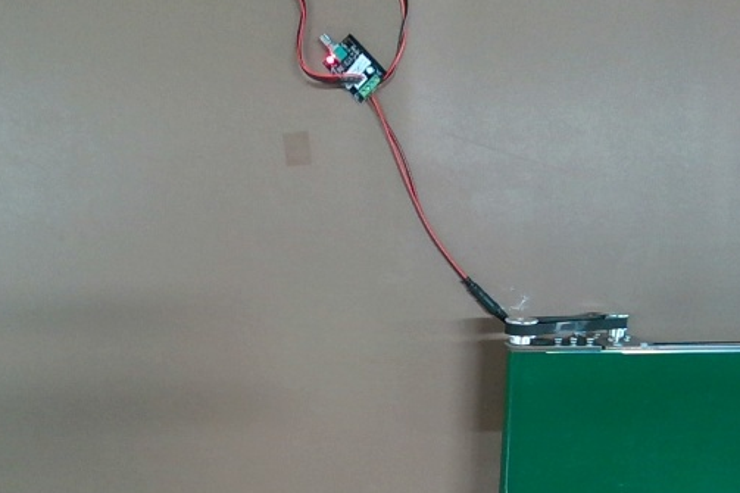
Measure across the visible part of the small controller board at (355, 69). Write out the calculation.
True size: about 6.6 cm
Edge pixels: (322, 36), (375, 89)
Size in the image = sqrt((375 - 322)^2 + (89 - 36)^2) = 75 px
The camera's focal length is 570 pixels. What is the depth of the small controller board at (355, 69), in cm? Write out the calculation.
Distance from the camera = focal length * true size / size in the image = 570 * 6.6 / 75 = 50.2 cm
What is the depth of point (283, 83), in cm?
51.3
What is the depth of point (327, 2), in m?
0.50
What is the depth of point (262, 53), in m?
0.51
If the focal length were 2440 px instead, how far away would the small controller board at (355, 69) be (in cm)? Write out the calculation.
Distance from the camera = focal length * true size / size in the image = 2440 * 6.6 / 75 = 214.7 cm
